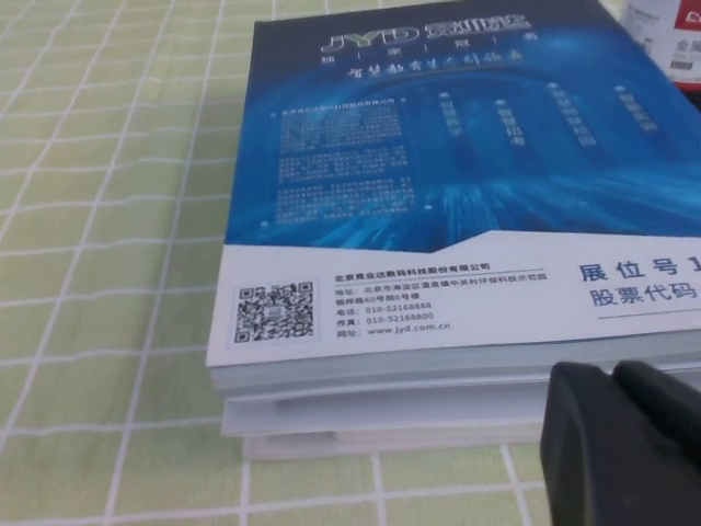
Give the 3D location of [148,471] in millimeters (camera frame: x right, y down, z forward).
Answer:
(-73, 75, 250)

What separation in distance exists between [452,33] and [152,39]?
0.955 ft

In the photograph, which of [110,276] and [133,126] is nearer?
[110,276]

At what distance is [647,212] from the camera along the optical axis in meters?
0.252

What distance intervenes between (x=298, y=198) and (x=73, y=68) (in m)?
0.340

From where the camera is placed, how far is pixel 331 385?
22.5cm

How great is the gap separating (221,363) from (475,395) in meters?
0.094

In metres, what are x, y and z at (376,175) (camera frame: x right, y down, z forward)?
(0.014, -0.041, 0.285)

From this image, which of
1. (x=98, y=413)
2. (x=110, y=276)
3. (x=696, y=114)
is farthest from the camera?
(x=110, y=276)

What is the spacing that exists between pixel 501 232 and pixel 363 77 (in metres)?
0.145

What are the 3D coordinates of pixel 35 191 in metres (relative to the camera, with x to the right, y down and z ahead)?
(-0.183, -0.048, 0.397)

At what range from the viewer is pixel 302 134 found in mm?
317

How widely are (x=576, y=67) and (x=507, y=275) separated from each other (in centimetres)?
15.9

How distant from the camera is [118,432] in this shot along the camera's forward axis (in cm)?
26.4

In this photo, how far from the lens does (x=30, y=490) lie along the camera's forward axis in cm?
24.7

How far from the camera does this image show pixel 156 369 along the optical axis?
286 mm

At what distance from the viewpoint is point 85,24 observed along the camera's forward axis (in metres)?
0.595

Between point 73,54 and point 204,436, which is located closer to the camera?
point 204,436

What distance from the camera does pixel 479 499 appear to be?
0.233m

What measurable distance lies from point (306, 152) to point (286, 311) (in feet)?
0.333

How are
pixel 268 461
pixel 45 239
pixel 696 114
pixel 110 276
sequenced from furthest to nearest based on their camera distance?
1. pixel 45 239
2. pixel 110 276
3. pixel 696 114
4. pixel 268 461

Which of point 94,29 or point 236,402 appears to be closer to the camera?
point 236,402

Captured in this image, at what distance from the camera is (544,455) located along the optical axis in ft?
0.383
